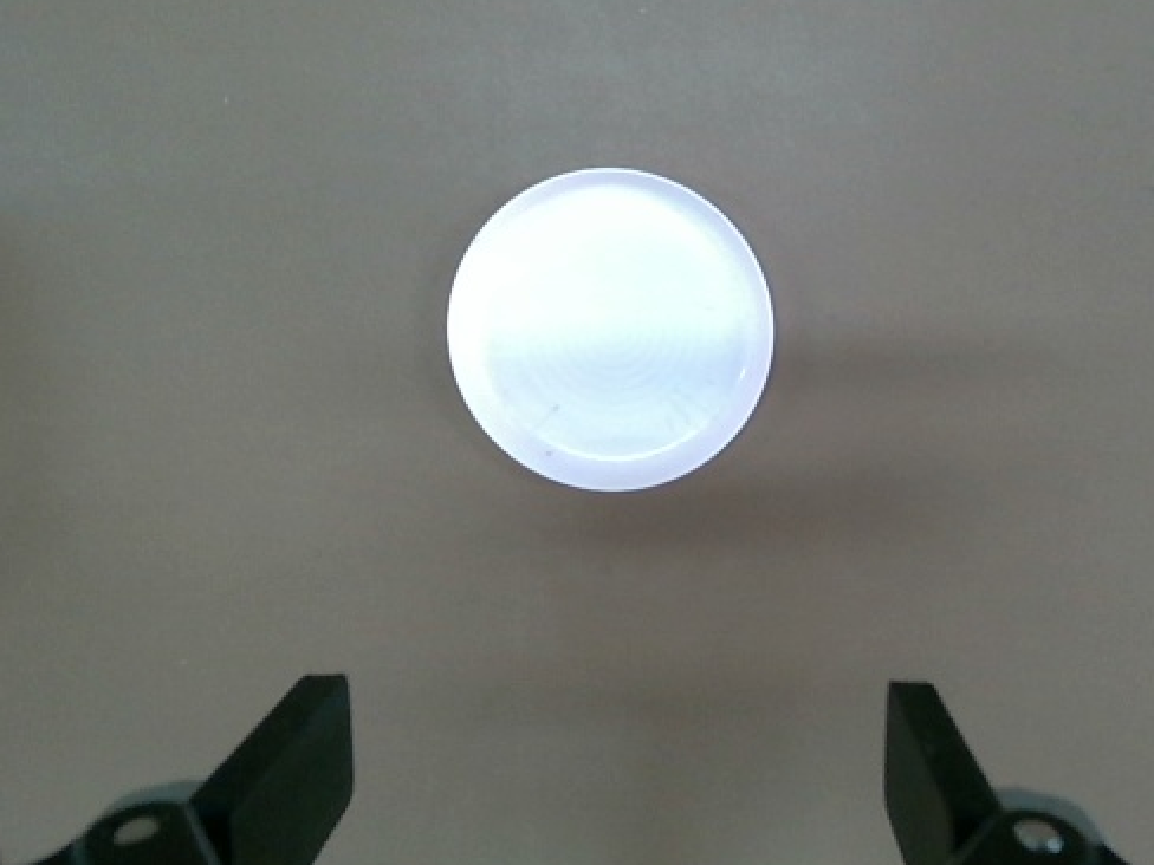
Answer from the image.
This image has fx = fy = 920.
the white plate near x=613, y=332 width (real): 183 millimeters.
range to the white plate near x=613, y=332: 524 millimeters.
